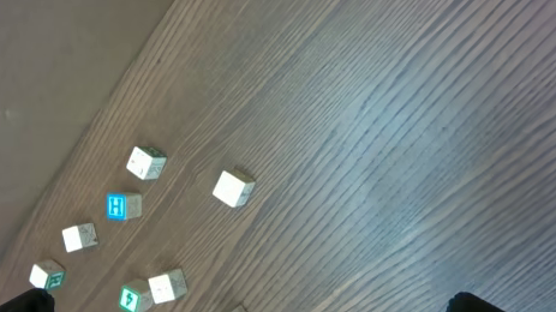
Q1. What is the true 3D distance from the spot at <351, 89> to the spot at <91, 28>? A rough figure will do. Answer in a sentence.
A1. The spot at <91, 28> lies at a distance from the spot at <351, 89> of about 11 in.

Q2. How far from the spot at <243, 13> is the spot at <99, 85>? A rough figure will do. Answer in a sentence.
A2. The Euclidean distance from the spot at <99, 85> to the spot at <243, 13> measures 8 in.

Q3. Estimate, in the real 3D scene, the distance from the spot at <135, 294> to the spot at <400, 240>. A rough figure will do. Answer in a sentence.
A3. As the crow flies, the spot at <135, 294> to the spot at <400, 240> is 13 in.

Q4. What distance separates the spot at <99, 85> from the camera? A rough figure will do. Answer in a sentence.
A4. The spot at <99, 85> lies at roughly 19 in from the camera.

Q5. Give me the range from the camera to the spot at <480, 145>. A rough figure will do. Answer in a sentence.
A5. From the lens, the spot at <480, 145> is about 14 in away.

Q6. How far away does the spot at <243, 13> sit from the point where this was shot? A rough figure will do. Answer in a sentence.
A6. Along the camera's viewing axis, the spot at <243, 13> is 17 in out.

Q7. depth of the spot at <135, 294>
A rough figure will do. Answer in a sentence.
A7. From the viewpoint of this photo, the spot at <135, 294> is 18 in away.

